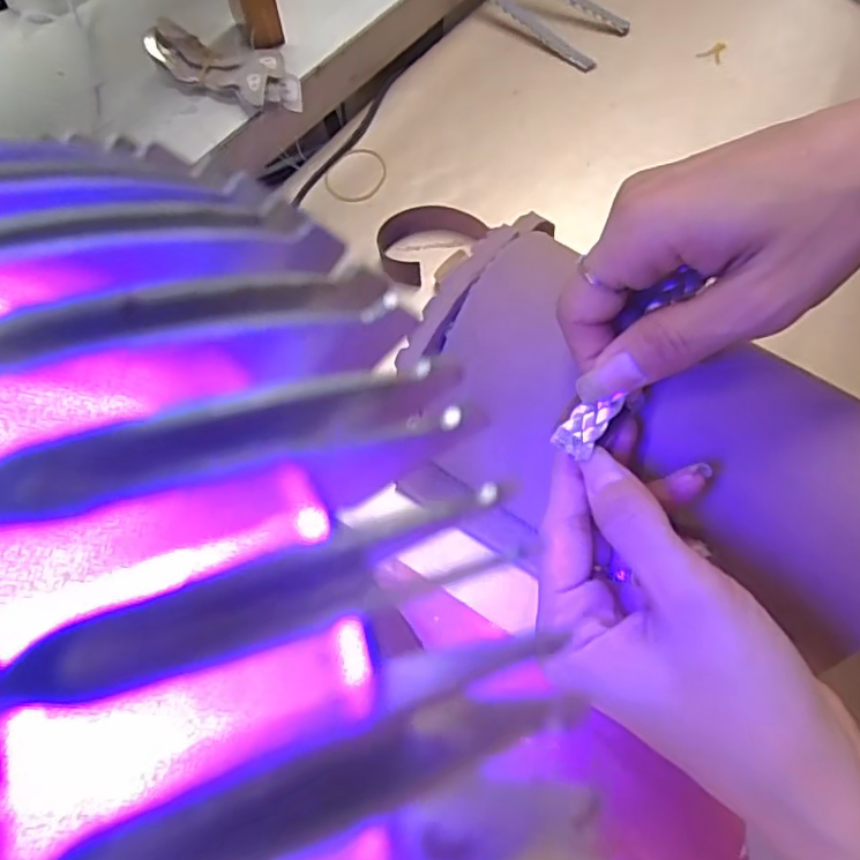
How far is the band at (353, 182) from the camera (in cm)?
46.4
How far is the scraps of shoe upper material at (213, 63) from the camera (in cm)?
46.2
